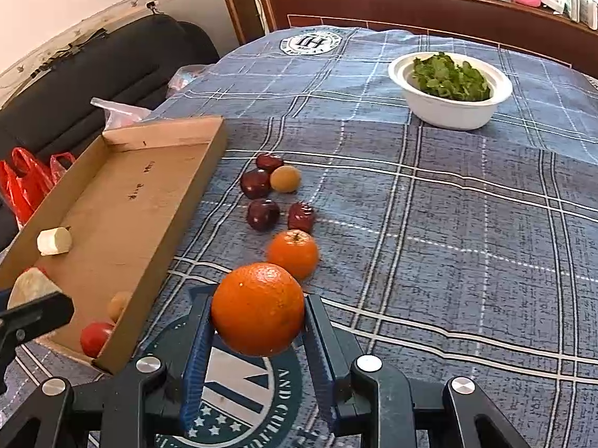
Question: In terms of distance to the camera, which is greater: the orange seen at (x=257, y=303) or the cardboard tray seen at (x=129, y=196)?
Answer: The cardboard tray.

Question: will need to grip the orange seen at (x=257, y=303), how wide is it
Answer: 3 centimetres.

Question: What's the camera depth reading for the small red tomato seen at (x=96, y=334)?
Answer: 20 centimetres.

